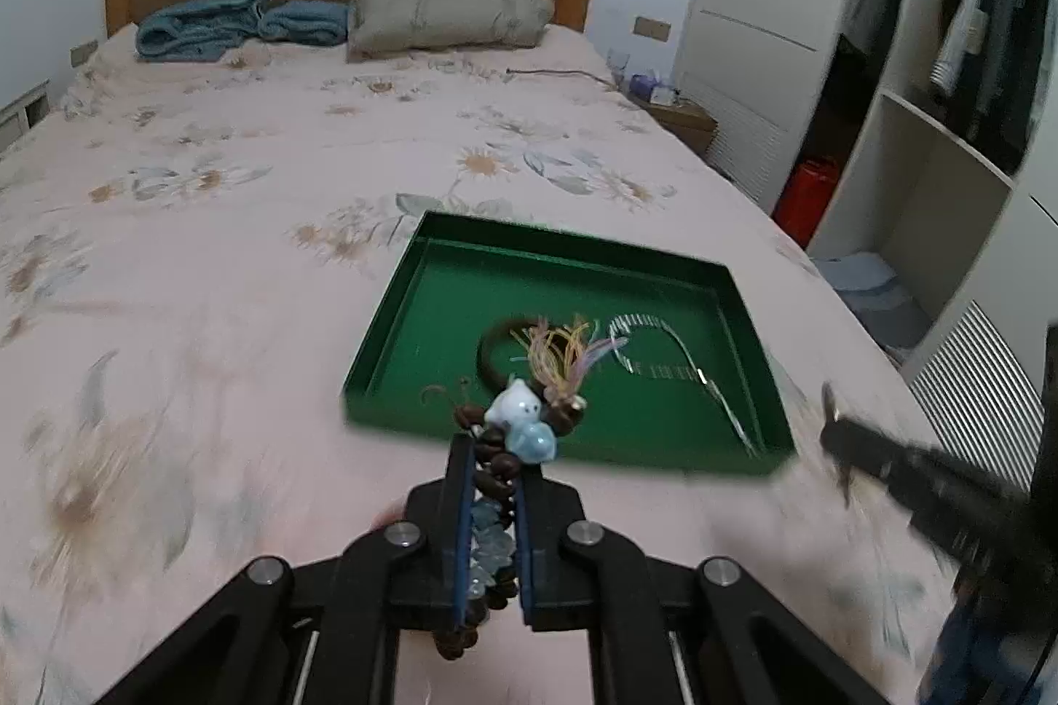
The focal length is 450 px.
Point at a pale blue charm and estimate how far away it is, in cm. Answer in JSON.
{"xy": [530, 440], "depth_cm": 10.4}
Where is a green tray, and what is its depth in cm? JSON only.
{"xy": [465, 273], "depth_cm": 39.1}
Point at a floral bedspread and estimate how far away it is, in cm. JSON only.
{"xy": [150, 296], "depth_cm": 31.7}
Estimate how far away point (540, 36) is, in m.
1.049
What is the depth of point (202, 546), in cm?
19.0
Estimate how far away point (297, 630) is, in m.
0.056
